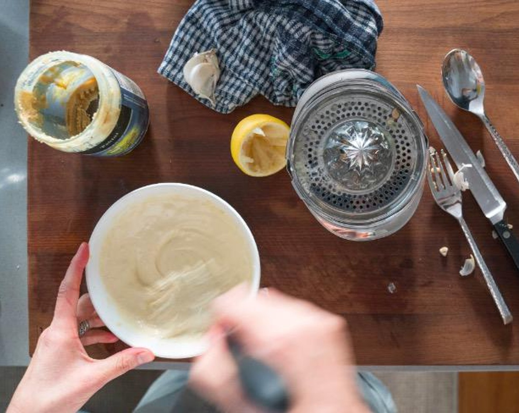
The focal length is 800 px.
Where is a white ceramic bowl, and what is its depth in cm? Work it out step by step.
Location: (107, 302)
Opposite edges: (126, 342), (188, 185)
Size in the image = sqrt((188 - 126)**2 + (342 - 185)**2) = 169 px
Real size ~ 15.8 cm
Depth = focal length * real size / size in the image = 800 * 15.8 / 169 = 74.8 cm
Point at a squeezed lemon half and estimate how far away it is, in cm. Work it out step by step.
Location: (260, 145)
Opposite edges: (253, 176), (267, 115)
Size in the image = sqrt((267 - 253)**2 + (176 - 115)**2) = 63 px
Real size ~ 5.9 cm
Depth = focal length * real size / size in the image = 800 * 5.9 / 63 = 74.9 cm
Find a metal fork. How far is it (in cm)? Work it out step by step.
Location: (453, 208)
Opposite edges: (430, 148), (508, 321)
Size in the image = sqrt((508 - 430)**2 + (321 - 148)**2) = 190 px
Real size ~ 18.1 cm
Depth = focal length * real size / size in the image = 800 * 18.1 / 190 = 76.2 cm
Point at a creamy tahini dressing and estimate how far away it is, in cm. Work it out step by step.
Location: (173, 263)
Opposite edges: (110, 295), (240, 228)
Size in the image = sqrt((240 - 110)**2 + (295 - 228)**2) = 146 px
Real size ~ 14.2 cm
Depth = focal length * real size / size in the image = 800 * 14.2 / 146 = 77.8 cm
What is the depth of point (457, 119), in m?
0.773
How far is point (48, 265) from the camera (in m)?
0.787
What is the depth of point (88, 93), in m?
0.741
